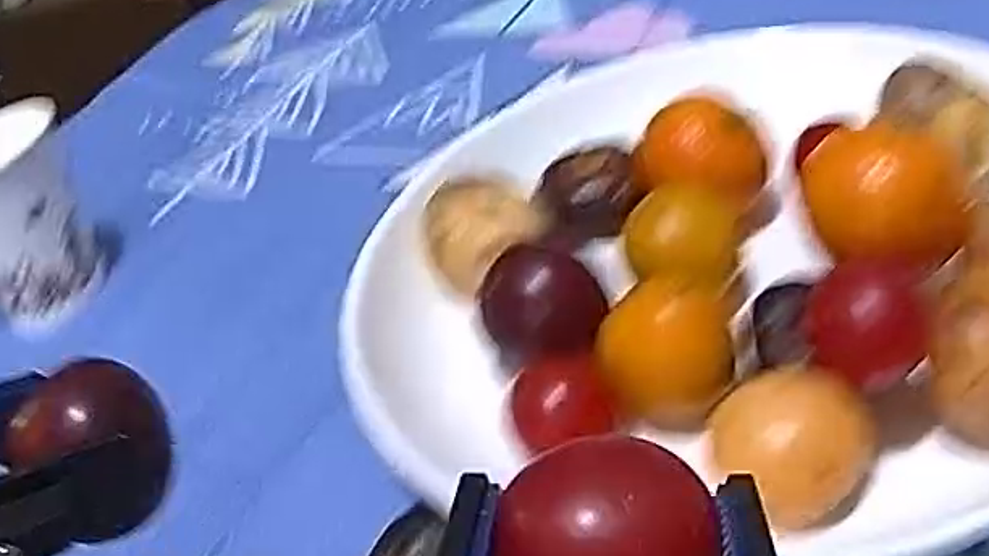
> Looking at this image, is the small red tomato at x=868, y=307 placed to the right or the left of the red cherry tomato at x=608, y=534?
right
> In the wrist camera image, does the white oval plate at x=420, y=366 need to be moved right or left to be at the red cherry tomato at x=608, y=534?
right
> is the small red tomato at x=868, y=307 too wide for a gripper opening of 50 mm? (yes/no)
no
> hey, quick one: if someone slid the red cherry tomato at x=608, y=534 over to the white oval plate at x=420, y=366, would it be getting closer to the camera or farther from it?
farther
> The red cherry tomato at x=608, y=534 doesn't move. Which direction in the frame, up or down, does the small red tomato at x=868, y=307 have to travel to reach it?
down
